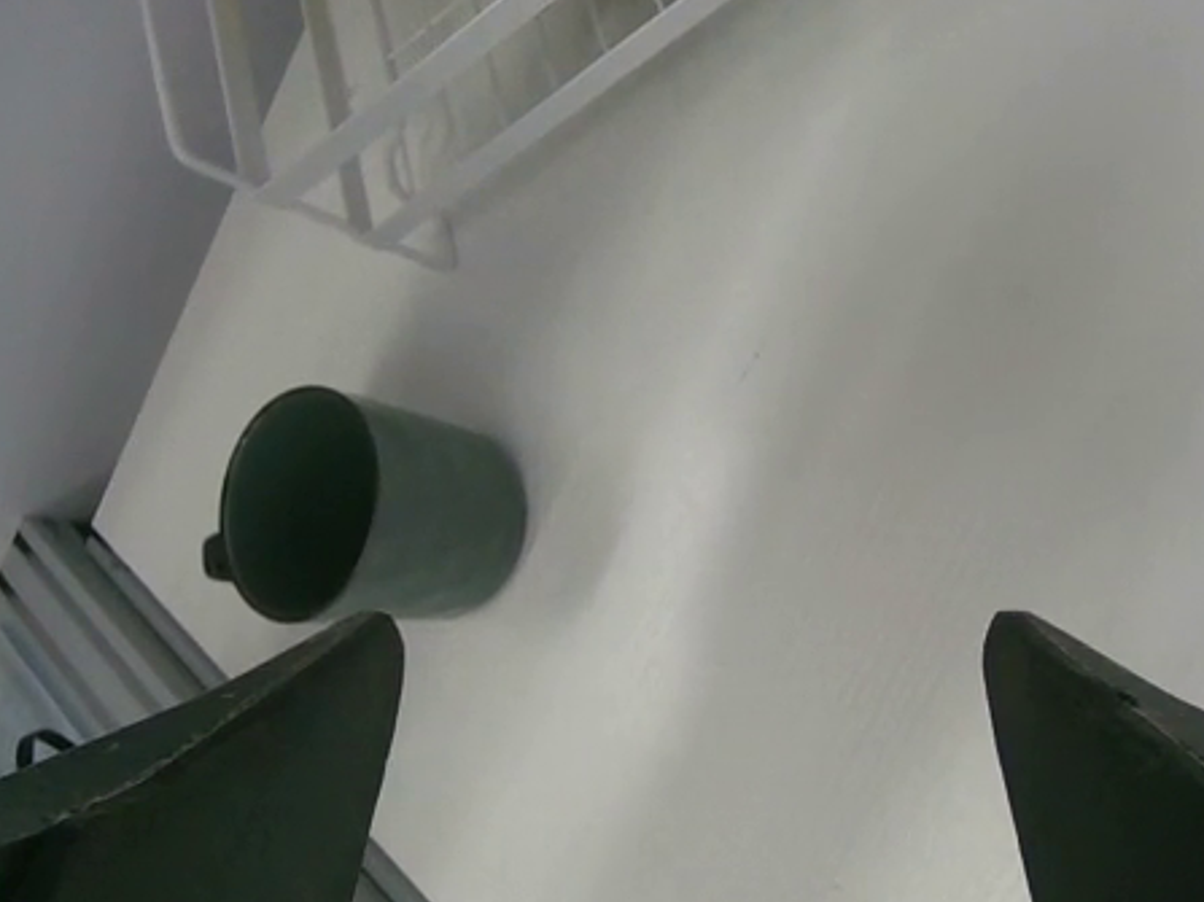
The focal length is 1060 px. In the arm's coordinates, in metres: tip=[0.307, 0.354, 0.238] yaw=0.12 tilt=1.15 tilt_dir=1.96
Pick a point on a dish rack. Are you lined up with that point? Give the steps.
Dish rack: at (426, 76)
Going straight down, the gripper lands at: (1043, 671)
Error right in the picture ~ -0.171 m
Error up in the picture ~ 0.202 m
Picture right, in the arm's axes = (cos(yaw), sin(yaw)) = (cos(0.12), sin(0.12)) = (0.993, 0.120)
Picture up, in the arm's axes = (-sin(yaw), cos(yaw)) = (-0.120, 0.993)
Move = error right * picture right + error up * picture up = -0.171 * (0.993, 0.120) + 0.202 * (-0.120, 0.993) = (-0.194, 0.180) m
Target = tip + move = (0.307, 0.354) + (-0.194, 0.180) = (0.113, 0.534) m
Length of the move = sqrt((-0.194)**2 + 0.180**2) = 0.265 m
Lined up (within 0.02 m)? 0.265 >= 0.02, so no
